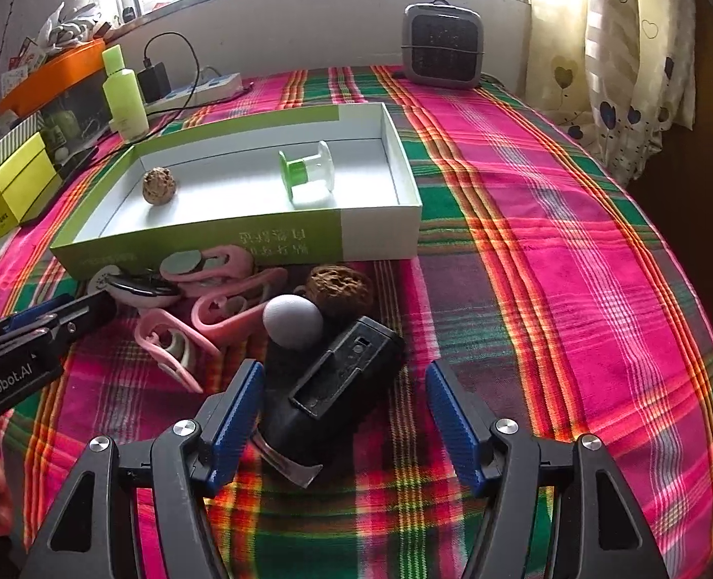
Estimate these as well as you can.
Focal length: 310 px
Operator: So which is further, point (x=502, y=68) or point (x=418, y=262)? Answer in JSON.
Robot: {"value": "point (x=502, y=68)"}
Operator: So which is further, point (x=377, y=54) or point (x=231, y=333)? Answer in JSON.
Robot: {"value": "point (x=377, y=54)"}
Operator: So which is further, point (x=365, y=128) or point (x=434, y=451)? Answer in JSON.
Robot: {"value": "point (x=365, y=128)"}
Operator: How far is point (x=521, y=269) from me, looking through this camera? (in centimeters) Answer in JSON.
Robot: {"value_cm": 15.7}
